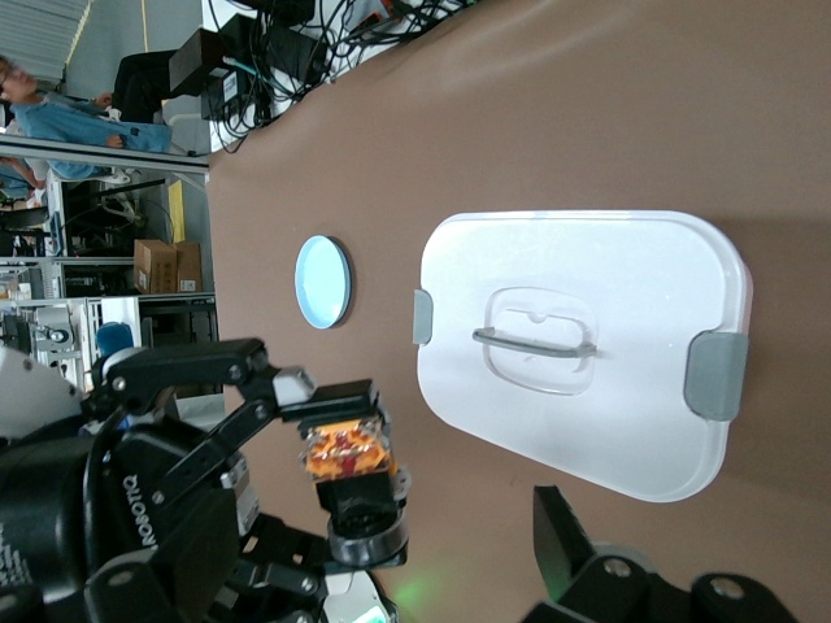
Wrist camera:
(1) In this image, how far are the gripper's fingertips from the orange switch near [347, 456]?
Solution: Approx. 0.050 m
